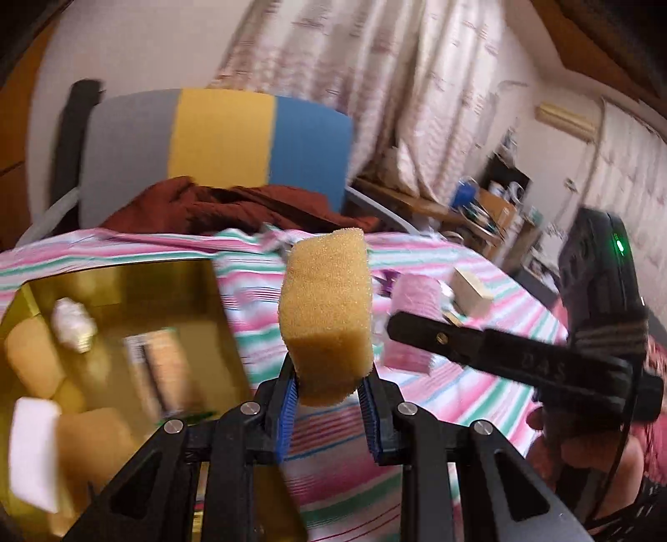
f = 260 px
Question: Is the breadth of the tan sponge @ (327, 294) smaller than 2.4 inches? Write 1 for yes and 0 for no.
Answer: 1

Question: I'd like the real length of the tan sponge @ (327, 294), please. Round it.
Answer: about 3 inches

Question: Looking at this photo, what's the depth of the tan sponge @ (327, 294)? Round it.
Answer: about 4 inches

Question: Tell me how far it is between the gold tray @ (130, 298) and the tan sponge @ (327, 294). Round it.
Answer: about 11 inches

